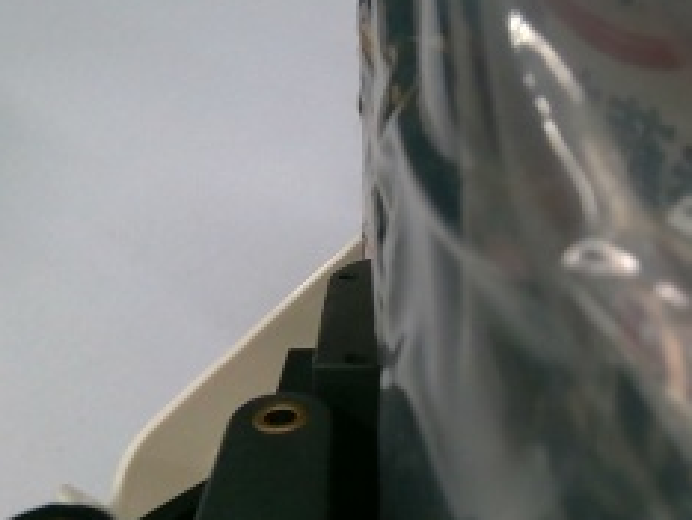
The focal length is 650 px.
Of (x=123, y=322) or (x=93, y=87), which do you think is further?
(x=93, y=87)

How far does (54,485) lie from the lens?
258 millimetres

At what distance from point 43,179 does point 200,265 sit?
0.119 metres

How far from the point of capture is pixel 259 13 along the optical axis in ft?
1.443

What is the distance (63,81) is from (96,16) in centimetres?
7.1

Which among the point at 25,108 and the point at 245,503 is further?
the point at 25,108

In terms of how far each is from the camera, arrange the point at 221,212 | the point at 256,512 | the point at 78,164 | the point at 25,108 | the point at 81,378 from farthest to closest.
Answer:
the point at 25,108 → the point at 78,164 → the point at 221,212 → the point at 81,378 → the point at 256,512

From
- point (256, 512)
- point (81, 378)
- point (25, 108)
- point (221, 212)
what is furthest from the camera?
point (25, 108)

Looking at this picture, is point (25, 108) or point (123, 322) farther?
point (25, 108)

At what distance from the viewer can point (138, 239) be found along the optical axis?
13.02 inches

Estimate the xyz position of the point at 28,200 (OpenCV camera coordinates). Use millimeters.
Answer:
(-170, -32, 358)

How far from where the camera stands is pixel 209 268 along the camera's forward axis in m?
0.314

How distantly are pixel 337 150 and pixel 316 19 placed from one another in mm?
127

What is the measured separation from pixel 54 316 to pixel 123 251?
44 mm

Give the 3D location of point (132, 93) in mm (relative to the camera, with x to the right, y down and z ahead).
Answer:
(-130, -102, 404)

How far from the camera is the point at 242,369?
0.736 ft

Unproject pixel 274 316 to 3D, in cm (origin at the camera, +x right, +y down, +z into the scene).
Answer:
(-2.4, 2.0, 22.8)

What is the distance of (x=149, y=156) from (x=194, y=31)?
0.116 meters

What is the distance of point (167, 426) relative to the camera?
0.210 meters

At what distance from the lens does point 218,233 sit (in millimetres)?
327

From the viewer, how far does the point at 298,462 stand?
0.218 ft

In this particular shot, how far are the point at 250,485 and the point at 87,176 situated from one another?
335 mm

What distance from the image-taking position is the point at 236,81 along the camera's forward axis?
1.308 feet
